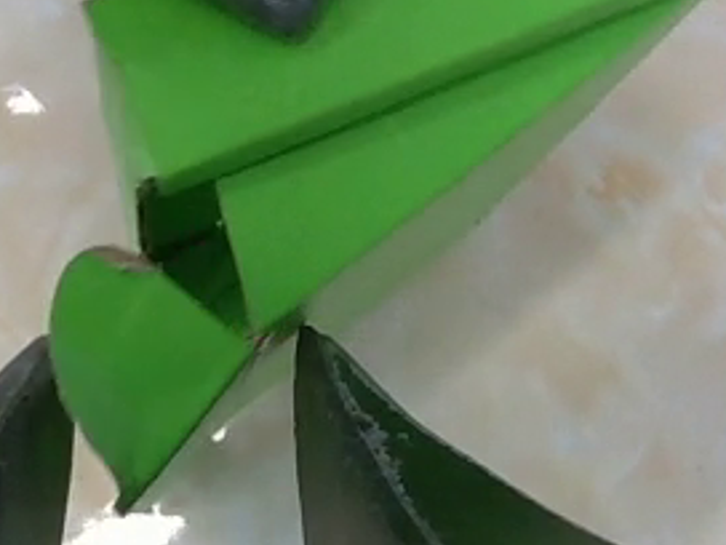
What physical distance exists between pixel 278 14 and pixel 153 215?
0.028m

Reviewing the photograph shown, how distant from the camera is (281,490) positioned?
240mm

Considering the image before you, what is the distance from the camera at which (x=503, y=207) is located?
0.848ft

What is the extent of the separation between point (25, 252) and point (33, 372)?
134 mm

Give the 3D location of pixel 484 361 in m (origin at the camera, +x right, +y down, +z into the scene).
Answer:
(0.027, 0.020, 0.249)

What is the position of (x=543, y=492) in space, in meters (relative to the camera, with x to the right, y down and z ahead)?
(0.039, 0.049, 0.243)

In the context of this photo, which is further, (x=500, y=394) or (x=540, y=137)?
(x=500, y=394)

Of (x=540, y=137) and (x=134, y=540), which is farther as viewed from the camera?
(x=134, y=540)

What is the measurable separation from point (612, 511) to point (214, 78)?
16.4 centimetres

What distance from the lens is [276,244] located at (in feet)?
0.386

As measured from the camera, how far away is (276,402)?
244 millimetres

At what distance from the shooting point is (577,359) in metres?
0.250

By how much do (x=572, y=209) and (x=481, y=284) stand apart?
0.095 ft

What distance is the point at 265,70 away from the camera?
116 millimetres

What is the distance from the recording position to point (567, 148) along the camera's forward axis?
0.263 m

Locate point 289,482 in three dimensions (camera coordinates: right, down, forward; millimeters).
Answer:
(-17, 47, 240)

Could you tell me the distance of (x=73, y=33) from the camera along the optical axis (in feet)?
0.865

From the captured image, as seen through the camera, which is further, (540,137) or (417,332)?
(417,332)

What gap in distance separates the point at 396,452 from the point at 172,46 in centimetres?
5.1

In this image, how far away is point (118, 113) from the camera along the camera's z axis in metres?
0.120
